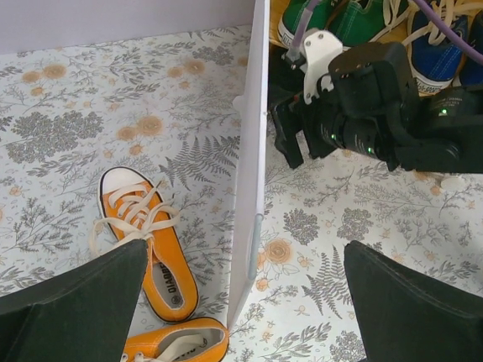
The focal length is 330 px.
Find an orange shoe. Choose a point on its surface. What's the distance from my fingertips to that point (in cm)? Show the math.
Where the fingertips would meet: pixel (243, 247), depth ~ 14.9 cm
Orange shoe: pixel (135, 212), depth ~ 43.3 cm
Forward = object depth - fingertip depth = 43.3 - 14.9 = 28.4 cm
Right of the fingertips ~ -15.1 cm
Down from the fingertips ~ -1.1 cm
Total distance = sqrt(forward**2 + right**2 + down**2) = sqrt(28.4**2 + (-15.1)**2 + (-1.1)**2) = 32.2 cm
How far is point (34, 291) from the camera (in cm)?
8.7
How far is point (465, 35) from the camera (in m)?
0.454
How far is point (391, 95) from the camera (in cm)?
30.2
